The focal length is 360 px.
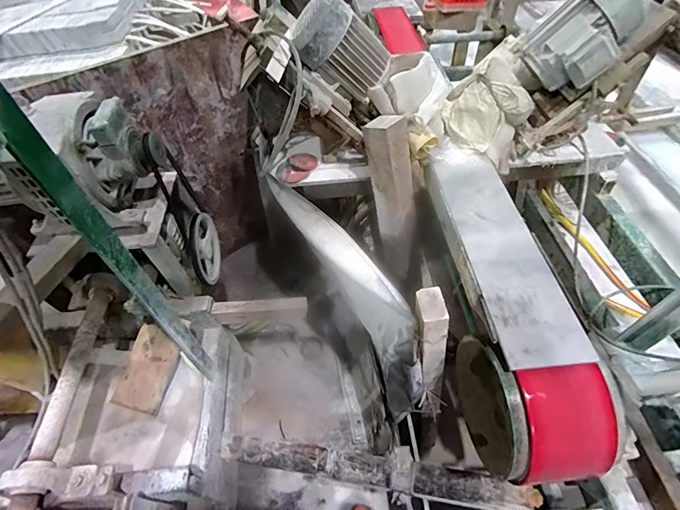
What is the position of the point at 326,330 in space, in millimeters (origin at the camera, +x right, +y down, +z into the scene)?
(-54, 311, 1480)

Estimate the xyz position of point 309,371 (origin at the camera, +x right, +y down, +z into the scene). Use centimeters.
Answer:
(-11.6, 45.1, 139.4)

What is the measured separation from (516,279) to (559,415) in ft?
0.802

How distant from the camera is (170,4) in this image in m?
1.613

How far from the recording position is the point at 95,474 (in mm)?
679

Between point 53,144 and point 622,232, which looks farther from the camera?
point 622,232

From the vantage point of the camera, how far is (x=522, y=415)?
58.8 cm

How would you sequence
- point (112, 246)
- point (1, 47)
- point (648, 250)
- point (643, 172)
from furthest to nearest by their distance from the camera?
point (643, 172) > point (1, 47) > point (648, 250) > point (112, 246)

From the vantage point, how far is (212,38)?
102.1cm

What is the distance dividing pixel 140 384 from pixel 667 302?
51.65 inches

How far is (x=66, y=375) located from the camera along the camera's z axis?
0.747 meters

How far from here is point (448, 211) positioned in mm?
826

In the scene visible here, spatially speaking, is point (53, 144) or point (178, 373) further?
point (178, 373)

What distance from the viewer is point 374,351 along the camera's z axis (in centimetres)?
119.7

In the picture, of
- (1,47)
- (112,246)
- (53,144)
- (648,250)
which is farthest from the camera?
(1,47)

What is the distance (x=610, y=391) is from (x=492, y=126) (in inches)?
25.83

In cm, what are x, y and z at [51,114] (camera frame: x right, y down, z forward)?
(-56.4, -27.6, 70.7)

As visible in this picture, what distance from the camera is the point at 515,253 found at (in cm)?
74.7

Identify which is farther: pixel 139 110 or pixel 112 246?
pixel 139 110

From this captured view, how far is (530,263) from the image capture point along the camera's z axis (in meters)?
0.726

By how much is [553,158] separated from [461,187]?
380mm

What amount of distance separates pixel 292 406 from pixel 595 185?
1.299 m

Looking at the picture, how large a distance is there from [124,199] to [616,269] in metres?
1.905
